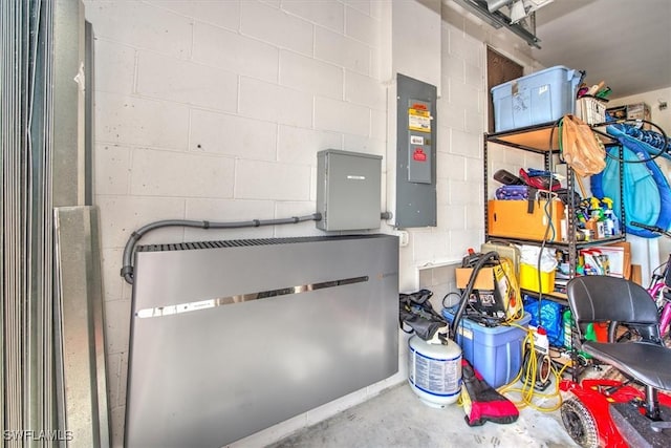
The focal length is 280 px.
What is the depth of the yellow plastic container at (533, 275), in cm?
224.8
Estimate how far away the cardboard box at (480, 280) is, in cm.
208.4
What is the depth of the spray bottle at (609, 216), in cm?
248.0
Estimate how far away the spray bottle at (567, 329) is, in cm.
221.9
